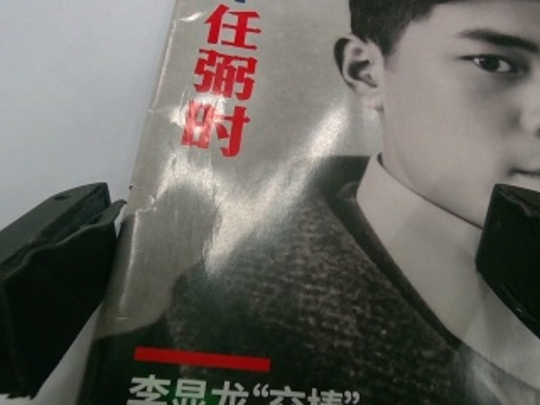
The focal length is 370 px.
how far between the magazine located at (270, 253) and the spot at pixel (321, 334)
In centimetres, please. Return JSON. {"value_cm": 2.1}
Range to the magazine located at (270, 253) in centimetres? Return JSON. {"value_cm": 8.6}
Do you think the spot at pixel (178, 368) or the spot at pixel (196, 125) is closer to the camera? Return JSON. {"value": "spot at pixel (178, 368)"}
Farther one, the spot at pixel (311, 358) or the spot at pixel (532, 58)? Return JSON. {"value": "spot at pixel (532, 58)"}
Let me know the depth of the spot at pixel (311, 125). In centimetres, please. Return JSON. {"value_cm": 9.9}
Report the depth value at the spot at pixel (321, 334). In centimetres, please. Return JSON. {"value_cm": 8.0}
